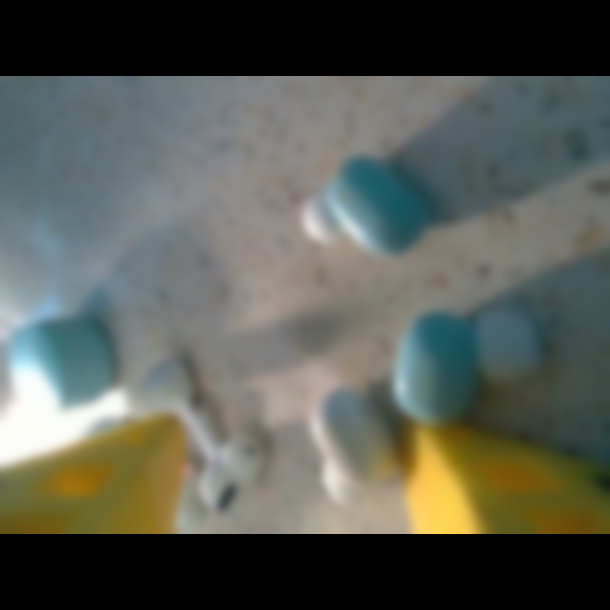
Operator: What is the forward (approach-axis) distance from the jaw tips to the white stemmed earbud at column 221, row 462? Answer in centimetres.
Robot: 1.8 cm
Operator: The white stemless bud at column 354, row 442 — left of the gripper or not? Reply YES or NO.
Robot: NO
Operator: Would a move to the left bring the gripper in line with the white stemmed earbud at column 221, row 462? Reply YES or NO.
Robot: YES
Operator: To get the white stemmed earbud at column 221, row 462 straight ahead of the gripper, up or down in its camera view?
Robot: Down
